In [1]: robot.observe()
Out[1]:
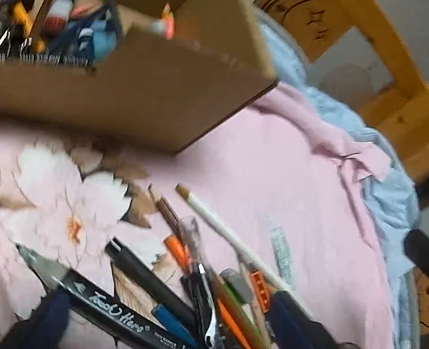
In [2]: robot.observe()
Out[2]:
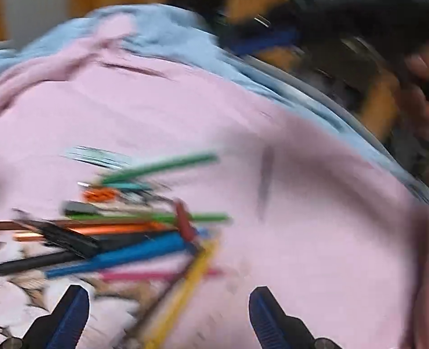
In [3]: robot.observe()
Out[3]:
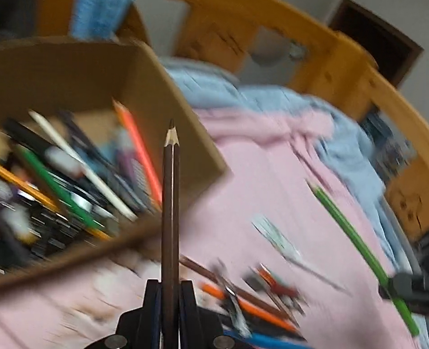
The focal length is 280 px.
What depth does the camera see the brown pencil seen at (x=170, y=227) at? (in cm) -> 11.4
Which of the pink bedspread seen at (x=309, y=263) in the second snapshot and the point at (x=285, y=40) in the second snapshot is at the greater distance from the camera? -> pink bedspread seen at (x=309, y=263) in the second snapshot
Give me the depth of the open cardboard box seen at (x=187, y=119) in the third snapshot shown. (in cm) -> 25.0
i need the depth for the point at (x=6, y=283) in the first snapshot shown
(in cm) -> 9.6
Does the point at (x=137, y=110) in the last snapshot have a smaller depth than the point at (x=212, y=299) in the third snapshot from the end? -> nope
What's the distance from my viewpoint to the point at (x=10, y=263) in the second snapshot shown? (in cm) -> 15.8
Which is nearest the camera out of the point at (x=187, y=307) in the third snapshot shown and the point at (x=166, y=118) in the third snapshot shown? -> point at (x=187, y=307) in the third snapshot shown
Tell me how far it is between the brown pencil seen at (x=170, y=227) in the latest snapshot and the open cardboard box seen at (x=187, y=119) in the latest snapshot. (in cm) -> 15.5
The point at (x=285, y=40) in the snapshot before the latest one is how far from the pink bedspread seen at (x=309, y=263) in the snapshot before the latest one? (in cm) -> 17.9
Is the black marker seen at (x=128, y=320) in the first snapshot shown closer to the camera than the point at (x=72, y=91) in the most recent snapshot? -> yep
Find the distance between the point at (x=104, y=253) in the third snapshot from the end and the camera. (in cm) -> 14.0
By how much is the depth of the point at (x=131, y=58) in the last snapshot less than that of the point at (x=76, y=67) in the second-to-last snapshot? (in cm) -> 9.1
